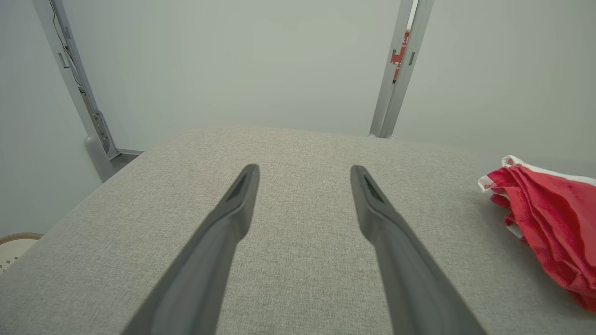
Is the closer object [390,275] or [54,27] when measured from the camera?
[390,275]

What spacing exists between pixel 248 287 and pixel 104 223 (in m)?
0.182

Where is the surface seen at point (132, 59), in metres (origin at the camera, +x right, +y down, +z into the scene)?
(-0.530, -0.320, 0.703)

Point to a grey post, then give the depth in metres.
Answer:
(389,75), 0.667 metres

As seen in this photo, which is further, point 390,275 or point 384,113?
point 384,113

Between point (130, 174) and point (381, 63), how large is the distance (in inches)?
25.75

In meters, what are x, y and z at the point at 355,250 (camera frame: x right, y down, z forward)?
(0.055, 0.088, 0.222)

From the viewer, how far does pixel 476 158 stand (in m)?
0.400

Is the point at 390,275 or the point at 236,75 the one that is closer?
the point at 390,275

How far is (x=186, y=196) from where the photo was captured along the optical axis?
275mm

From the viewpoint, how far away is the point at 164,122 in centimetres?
81.1

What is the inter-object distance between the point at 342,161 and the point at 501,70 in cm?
62.8

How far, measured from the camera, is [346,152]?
0.379 meters

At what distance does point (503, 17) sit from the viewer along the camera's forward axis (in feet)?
1.834

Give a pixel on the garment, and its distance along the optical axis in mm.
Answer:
(549, 219), 198 mm

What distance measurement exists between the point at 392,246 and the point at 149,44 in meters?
0.864

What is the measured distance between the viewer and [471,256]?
221mm

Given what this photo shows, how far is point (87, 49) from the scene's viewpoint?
69.3 cm

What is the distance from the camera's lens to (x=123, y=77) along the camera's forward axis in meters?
0.734
